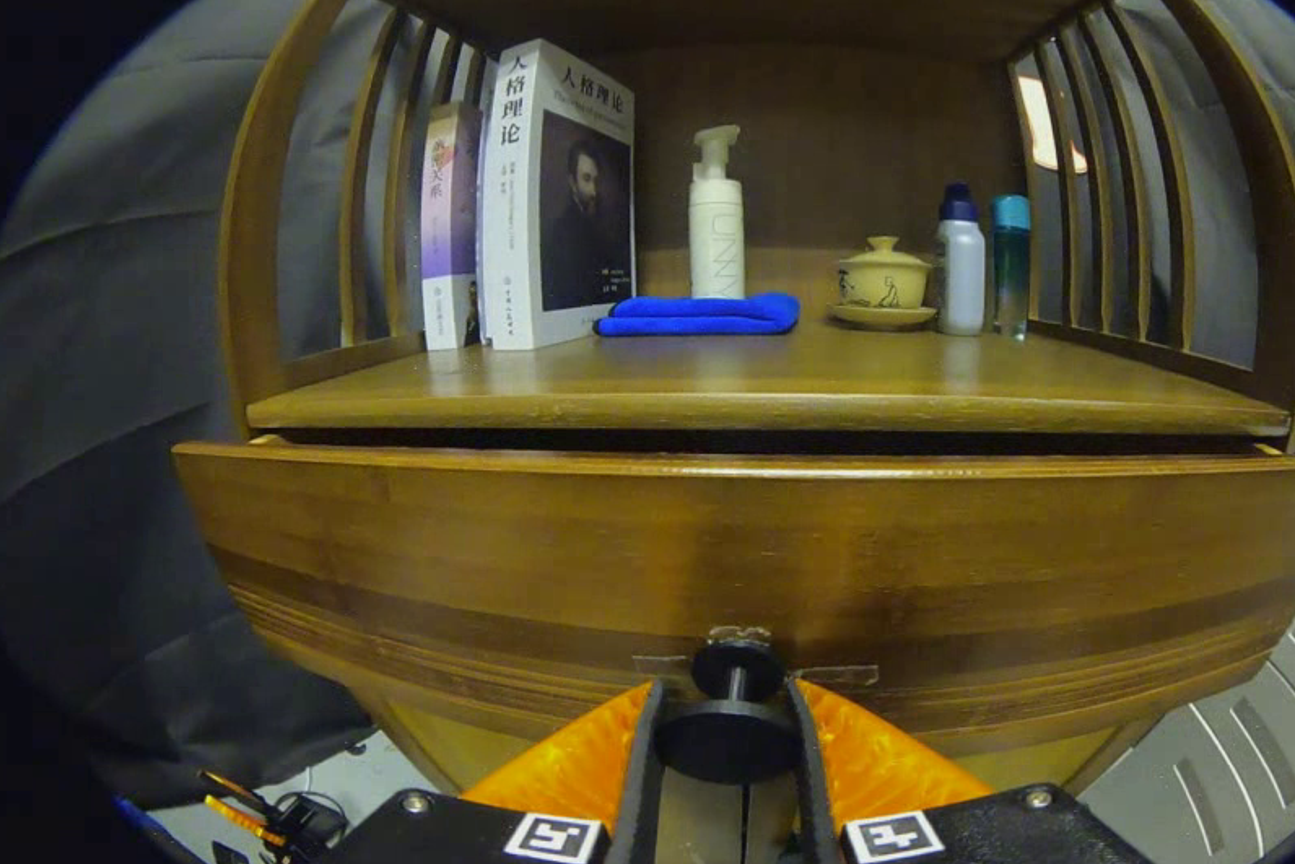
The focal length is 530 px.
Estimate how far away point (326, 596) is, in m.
0.153
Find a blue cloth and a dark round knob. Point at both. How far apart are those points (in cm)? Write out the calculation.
Blue cloth: pixel (700, 316), depth: about 36.8 cm
Dark round knob: pixel (726, 737), depth: about 10.5 cm
Difference in the image plane: about 19.1 cm
Depth difference = 36.8 - 10.5 = 26.3 cm
Total distance = sqrt(difference in the image plane^2 + depth difference^2) = sqrt(19.1^2 + 26.3^2) = 32.5 cm
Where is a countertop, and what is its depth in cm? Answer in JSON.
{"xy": [775, 383], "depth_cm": 18.7}
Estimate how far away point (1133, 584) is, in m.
0.122
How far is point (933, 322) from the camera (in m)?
0.404
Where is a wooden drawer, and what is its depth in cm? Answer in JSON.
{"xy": [758, 570], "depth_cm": 12.7}
